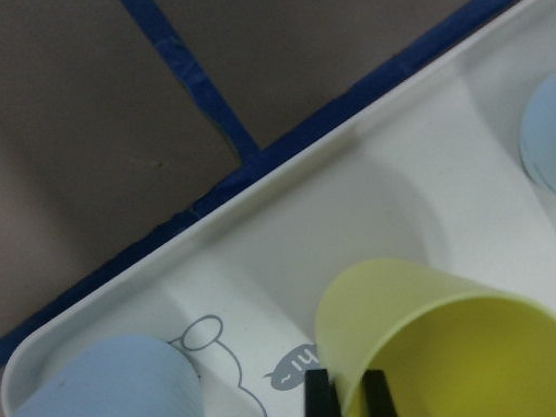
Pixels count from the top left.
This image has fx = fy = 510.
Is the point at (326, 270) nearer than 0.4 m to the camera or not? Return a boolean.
true
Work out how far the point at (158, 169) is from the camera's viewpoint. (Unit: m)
0.203
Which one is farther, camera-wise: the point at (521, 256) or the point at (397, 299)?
point at (521, 256)
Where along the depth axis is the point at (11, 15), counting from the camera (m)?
0.189
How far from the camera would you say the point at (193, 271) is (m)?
0.208
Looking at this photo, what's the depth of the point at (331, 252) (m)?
0.213
